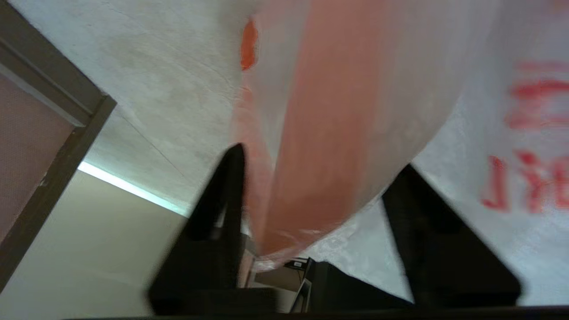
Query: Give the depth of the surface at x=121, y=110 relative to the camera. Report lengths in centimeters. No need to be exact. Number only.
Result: 34
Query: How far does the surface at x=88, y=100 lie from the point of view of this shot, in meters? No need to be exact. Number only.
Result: 0.30
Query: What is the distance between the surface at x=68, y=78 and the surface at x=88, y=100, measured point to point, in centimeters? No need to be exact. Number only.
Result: 3
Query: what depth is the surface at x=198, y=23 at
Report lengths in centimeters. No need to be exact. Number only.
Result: 19
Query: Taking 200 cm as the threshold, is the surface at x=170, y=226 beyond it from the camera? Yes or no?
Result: no
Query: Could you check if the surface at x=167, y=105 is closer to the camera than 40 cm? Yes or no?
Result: yes
